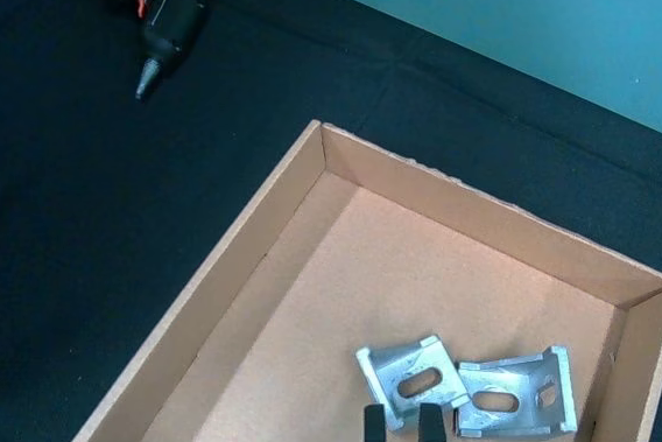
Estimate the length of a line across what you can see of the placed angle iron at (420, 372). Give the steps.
Actual size ≈ 4.2 cm
Edges: (372, 393), (452, 360)
Apparent size = √((452 − 372)² + (393 − 360)²) = 87 px
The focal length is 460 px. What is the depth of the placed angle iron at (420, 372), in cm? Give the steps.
Distance = focal length × actual size / apparent size = 460 × 4.2 / 87 = 22.2 cm
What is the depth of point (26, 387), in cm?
22.0
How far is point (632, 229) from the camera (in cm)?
27.2
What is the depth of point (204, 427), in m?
0.214
